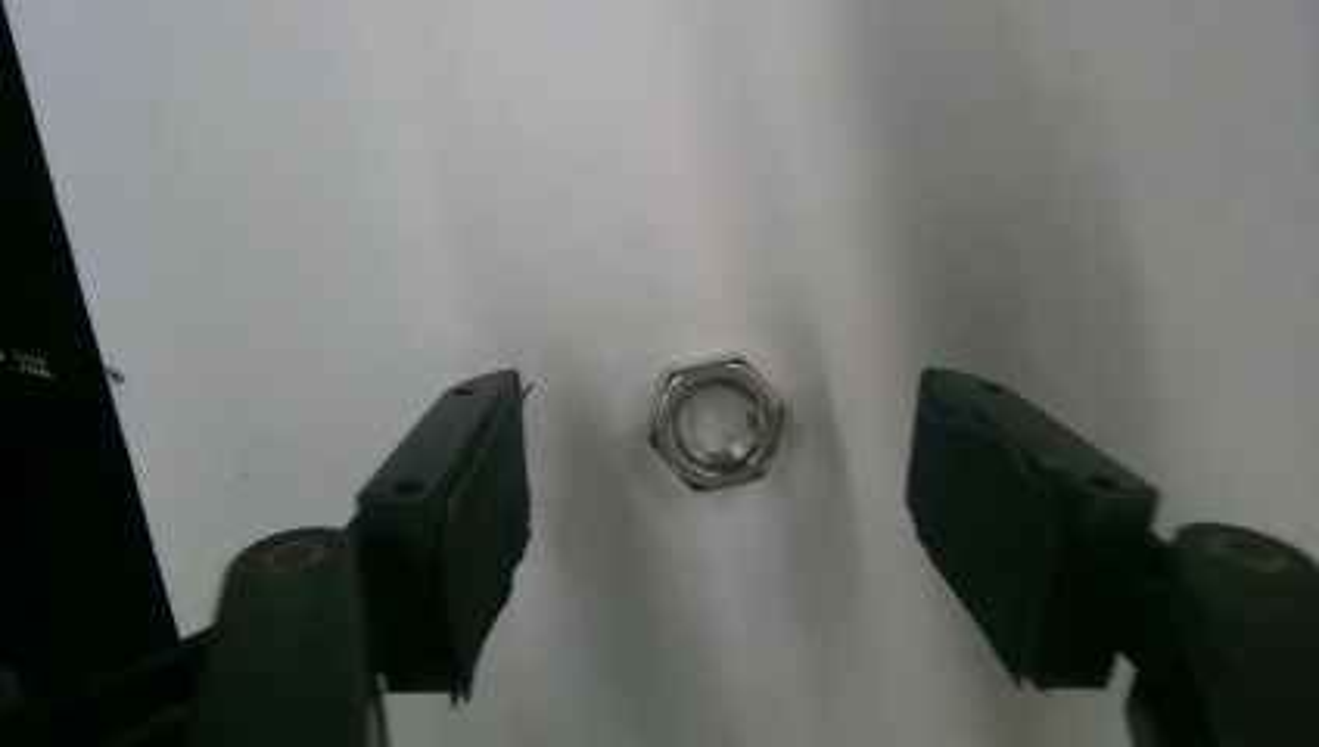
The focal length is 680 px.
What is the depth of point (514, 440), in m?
0.089
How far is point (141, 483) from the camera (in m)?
0.119
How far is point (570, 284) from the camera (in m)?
0.119
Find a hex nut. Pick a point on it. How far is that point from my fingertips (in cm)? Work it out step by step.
Where the fingertips would meet: at (711, 412), depth: about 11.2 cm
Hex nut: at (717, 471), depth: about 11.7 cm
Ahead = object depth - fingertip depth = 11.7 - 11.2 = 0.5 cm
Right of the fingertips: about 0.1 cm
Down from the fingertips: about 1.0 cm
Distance = sqrt(ahead^2 + right^2 + down^2) = sqrt(0.5^2 + 0.1^2 + 1.0^2) = 1.1 cm
